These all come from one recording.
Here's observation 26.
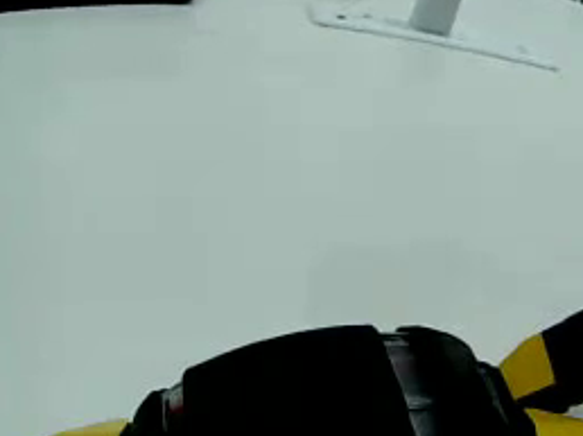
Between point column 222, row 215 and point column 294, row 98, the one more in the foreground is point column 222, row 215.
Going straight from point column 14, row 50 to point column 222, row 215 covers 0.23 m.
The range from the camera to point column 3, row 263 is 0.18 m.
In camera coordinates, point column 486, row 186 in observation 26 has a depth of 0.27 m.
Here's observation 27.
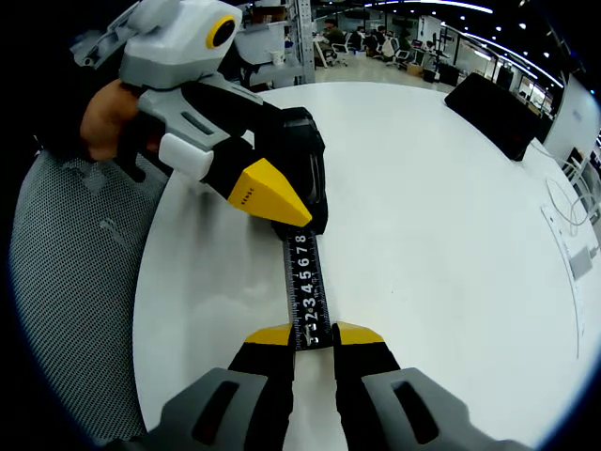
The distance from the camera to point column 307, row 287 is 0.13 m.
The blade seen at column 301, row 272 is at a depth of 0.13 m.
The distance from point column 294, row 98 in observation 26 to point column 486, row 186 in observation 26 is 0.14 m.
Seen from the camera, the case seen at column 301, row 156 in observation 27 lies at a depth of 0.12 m.
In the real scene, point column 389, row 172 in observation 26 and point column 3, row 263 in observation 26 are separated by 0.20 m, point to point.
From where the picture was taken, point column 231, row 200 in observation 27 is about 0.11 m away.
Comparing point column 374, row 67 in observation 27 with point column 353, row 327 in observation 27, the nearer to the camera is point column 353, row 327 in observation 27.
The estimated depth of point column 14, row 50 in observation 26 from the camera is 0.30 m.
